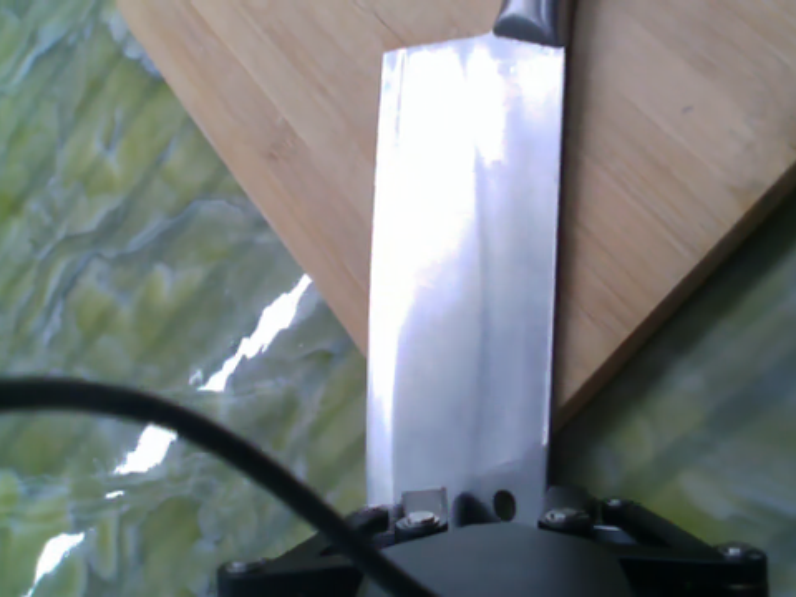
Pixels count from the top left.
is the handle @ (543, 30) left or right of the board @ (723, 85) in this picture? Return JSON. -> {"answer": "left"}
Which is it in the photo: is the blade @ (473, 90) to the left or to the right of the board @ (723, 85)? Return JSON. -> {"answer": "left"}
